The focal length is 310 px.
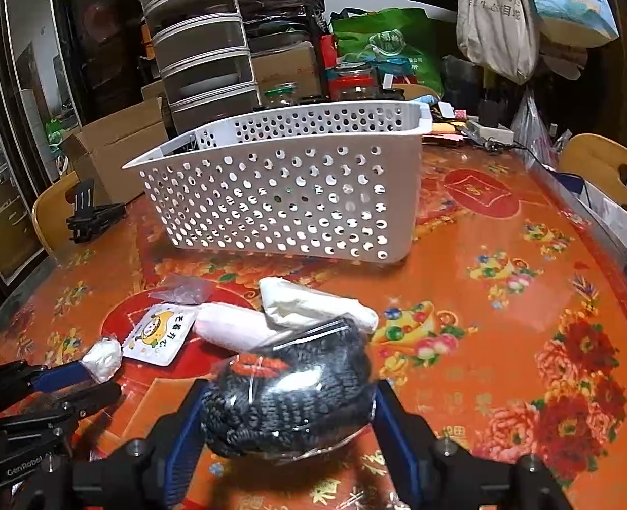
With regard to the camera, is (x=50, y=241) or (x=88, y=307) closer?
(x=88, y=307)

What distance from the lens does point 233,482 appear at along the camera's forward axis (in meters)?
0.135

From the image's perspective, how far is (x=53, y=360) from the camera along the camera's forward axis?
0.225 meters

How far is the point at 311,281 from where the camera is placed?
0.274 metres

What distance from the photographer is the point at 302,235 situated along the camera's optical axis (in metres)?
0.272

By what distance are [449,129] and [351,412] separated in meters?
0.664

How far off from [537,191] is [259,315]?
18.24 inches

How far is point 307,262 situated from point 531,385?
8.72 inches

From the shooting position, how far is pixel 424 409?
0.161 metres

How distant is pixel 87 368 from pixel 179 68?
68.9 centimetres

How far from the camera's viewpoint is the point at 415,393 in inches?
6.73

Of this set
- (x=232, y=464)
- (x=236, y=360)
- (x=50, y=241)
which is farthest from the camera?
(x=50, y=241)

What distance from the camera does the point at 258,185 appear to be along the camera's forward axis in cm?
24.3

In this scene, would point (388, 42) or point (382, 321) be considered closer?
point (382, 321)

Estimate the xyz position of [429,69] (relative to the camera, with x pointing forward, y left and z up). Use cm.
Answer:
(95.6, -43.6, 70.4)

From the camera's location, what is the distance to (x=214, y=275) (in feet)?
0.995

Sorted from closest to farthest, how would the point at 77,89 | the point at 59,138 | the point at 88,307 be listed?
the point at 88,307
the point at 77,89
the point at 59,138

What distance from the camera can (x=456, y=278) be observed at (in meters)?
0.252

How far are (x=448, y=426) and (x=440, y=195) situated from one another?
31.3cm

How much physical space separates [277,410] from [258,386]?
0.033ft

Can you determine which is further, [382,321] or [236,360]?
[382,321]

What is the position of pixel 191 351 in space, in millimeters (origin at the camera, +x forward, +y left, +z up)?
(222, 95, -74)

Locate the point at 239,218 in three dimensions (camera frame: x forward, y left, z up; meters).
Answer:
(0.274, 0.066, 0.033)
